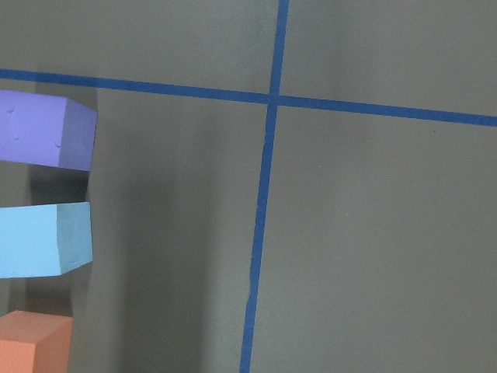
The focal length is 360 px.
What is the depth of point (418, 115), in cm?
36.1
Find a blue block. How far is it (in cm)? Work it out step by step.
Pixel: (43, 240)
Edges: (42, 205), (47, 276)
Size in pixels = √((47 - 42)² + (276 - 205)²) = 71 px
Actual size ≈ 5.9 cm
Distance from the camera = focal length · actual size / size in pixels = 360 · 5.9 / 71 = 29.9 cm
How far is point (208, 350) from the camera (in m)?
0.361
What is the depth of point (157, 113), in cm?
36.5
